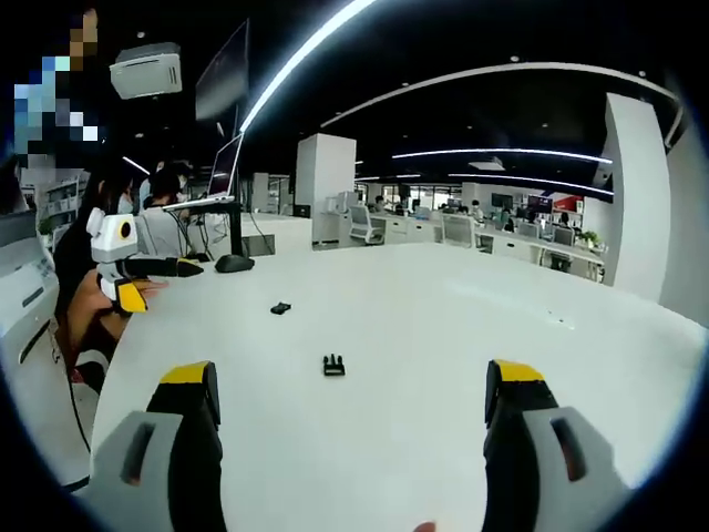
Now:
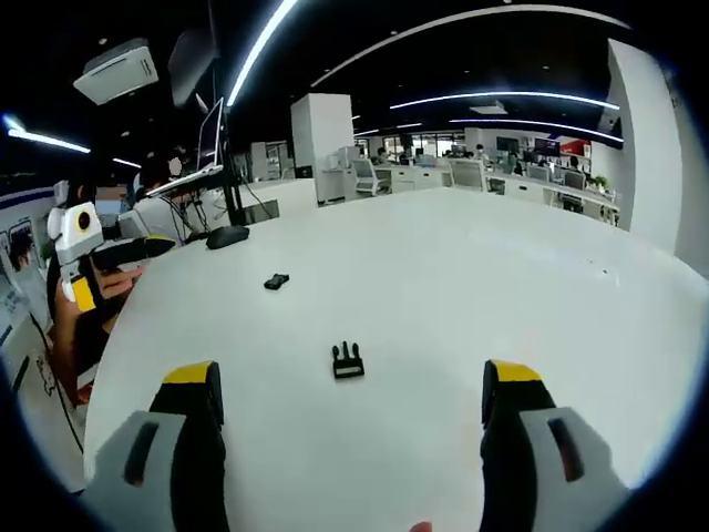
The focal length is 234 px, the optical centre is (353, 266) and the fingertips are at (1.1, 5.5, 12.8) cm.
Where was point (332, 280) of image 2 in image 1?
[325, 313]
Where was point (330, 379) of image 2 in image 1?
[321, 377]
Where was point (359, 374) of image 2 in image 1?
[341, 374]
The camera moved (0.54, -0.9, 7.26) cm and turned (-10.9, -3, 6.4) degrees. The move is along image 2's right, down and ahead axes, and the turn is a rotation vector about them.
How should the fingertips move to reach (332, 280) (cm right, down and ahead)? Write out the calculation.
Match in image 1: (325, 313)
Lens distortion: too large to triangulate
Depth by eye ≈ 26.2 cm
Right of the camera = (x − centre x) × depth ÷ focal length = (332 − 353) × 26.2 ÷ 234 = -2.4 cm
Down from the camera = (y − centre y) × depth ÷ focal length = (280 − 266) × 26.2 ÷ 234 = 1.6 cm
From the fingertips = (right, down, depth) − fingertips = (-2.4, 1.6, 26.2) − (1.1, 5.5, 12.8) = (-3.5, -3.9, 13.4) cm
Between the fingers? no
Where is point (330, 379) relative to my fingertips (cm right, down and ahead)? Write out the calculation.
Match in image 1: (321, 377)
Lens distortion: small
With the camera's turn undone = (321, 377) rotated by (10.9, 3, -6.4) degrees = (344, 328)
Parallax in y = 328 − 379 = -51 px
Pixels from centre = 328 − 266 = 62 px
Depth = (focal length × move down − pixels from centre × move ahead) ÷ parallax = (234 × (-0.9) − 62 × 7.26) ÷ (-51) = (-210.6 − 450.12) ÷ (-51) = -660.72 ÷ (-51) = 13.0 cm
Right of the camera ≈ -1.4 cm
Down from the camera ≈ 6.9 cm
From the fingertips = (right, down, depth) − fingertips = (-1.4, 6.9, 13.0) − (1.1, 5.5, 12.8) = (-2.5, 1.4, 0.2) cm
Between the fingers? maybe
